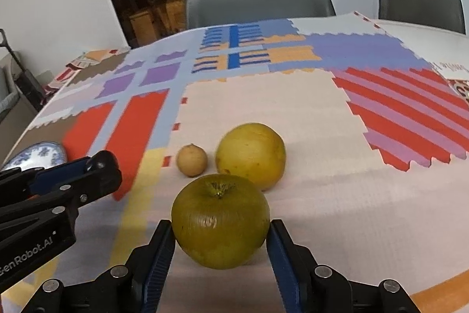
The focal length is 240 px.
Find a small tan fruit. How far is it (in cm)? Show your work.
Pixel: (191, 160)
Edge pixels: (180, 171), (202, 149)
Apparent size = sqrt((202 - 180)**2 + (171 - 149)**2) = 31 px
Physical size ~ 2.5 cm
Distance from the camera = focal length * physical size / apparent size = 240 * 2.5 / 31 = 19.4 cm
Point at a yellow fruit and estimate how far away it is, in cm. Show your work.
Pixel: (250, 151)
Edge pixels: (221, 140), (285, 166)
Apparent size = sqrt((285 - 221)**2 + (166 - 140)**2) = 69 px
Physical size ~ 4.6 cm
Distance from the camera = focal length * physical size / apparent size = 240 * 4.6 / 69 = 16.0 cm
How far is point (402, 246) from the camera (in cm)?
12.1
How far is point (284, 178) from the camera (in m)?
0.183
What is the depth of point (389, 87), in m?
0.237
